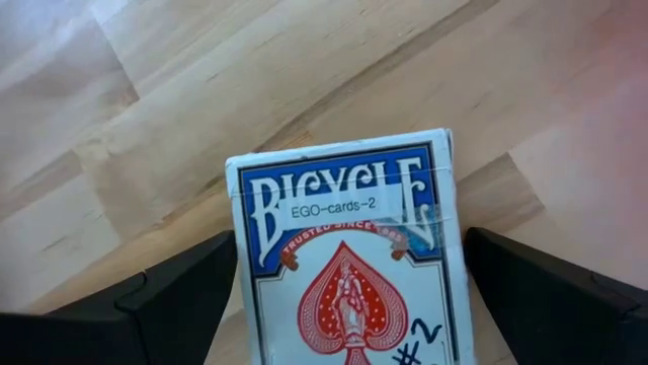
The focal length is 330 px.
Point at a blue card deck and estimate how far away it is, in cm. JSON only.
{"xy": [354, 282], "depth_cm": 9.2}
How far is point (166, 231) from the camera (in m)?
0.113
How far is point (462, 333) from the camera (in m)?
0.091
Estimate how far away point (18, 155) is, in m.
0.122
